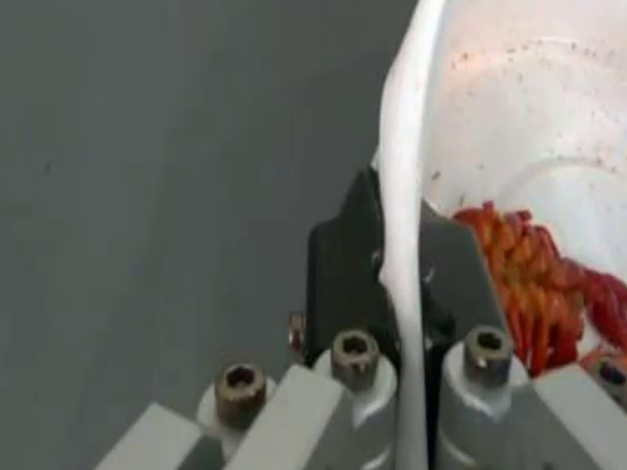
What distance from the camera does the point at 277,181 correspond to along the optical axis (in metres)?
0.181

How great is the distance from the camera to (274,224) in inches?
7.00

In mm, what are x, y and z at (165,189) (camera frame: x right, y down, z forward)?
(-44, -10, 171)

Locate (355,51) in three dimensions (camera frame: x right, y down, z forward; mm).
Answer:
(15, -48, 199)

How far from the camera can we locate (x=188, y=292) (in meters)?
0.167

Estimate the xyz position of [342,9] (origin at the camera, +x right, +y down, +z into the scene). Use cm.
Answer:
(1.1, -6.0, 20.1)

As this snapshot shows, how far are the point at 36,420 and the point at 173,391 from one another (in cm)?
3.5

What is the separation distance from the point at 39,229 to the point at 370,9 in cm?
12.3

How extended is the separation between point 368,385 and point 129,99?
0.111 meters

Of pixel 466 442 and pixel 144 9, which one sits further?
pixel 144 9

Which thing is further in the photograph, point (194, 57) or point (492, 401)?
point (194, 57)

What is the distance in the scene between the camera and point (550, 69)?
205 millimetres

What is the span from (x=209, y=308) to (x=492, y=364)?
9.3cm

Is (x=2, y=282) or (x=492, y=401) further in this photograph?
(x=2, y=282)

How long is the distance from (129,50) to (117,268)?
52mm

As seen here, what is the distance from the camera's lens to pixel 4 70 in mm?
166

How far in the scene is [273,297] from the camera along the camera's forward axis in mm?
173

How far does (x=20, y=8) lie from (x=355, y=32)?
10.7 centimetres

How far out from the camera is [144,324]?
16.1 cm

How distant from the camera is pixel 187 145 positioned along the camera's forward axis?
0.175m

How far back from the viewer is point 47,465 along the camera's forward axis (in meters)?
0.148
